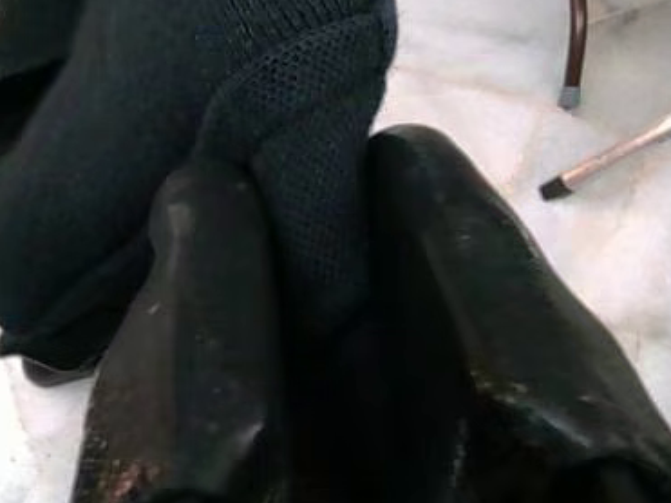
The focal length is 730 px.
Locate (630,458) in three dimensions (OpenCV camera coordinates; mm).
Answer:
(29, 21, 77)

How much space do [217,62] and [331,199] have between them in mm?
21

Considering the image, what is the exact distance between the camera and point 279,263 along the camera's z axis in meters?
0.078

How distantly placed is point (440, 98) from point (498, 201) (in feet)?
3.238

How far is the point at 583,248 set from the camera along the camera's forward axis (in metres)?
0.974

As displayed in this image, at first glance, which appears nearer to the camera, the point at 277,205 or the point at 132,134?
the point at 277,205

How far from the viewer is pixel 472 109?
1.033m

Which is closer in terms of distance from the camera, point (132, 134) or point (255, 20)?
point (255, 20)

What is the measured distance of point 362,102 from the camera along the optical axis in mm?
83

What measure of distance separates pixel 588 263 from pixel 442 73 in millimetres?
326

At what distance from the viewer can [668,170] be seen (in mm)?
1034

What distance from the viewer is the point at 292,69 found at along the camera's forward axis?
0.078 m

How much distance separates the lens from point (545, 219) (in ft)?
3.225

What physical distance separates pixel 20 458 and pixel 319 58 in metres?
0.831

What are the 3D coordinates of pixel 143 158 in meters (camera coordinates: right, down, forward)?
(-0.028, -0.014, 0.105)

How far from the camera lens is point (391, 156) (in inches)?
3.16

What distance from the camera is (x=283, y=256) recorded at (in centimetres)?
7.8

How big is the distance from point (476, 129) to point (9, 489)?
73.9 cm

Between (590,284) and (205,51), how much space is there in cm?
93.4

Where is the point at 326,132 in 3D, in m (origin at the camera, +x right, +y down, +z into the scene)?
(-0.001, -0.013, 0.080)
